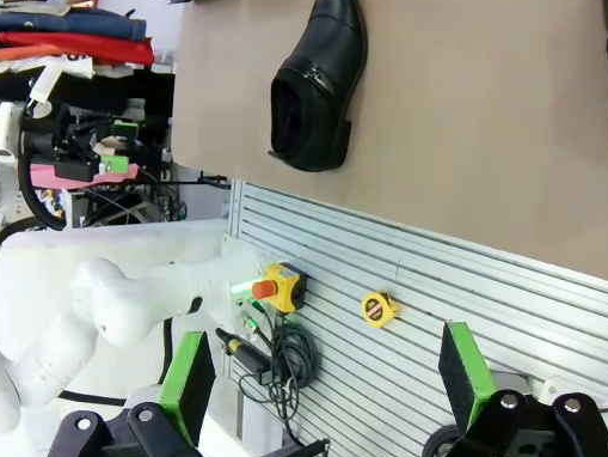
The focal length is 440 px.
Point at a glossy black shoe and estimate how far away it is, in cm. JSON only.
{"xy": [314, 83], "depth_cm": 52.8}
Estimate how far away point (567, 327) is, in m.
0.501
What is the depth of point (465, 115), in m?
0.461
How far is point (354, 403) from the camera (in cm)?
80.5
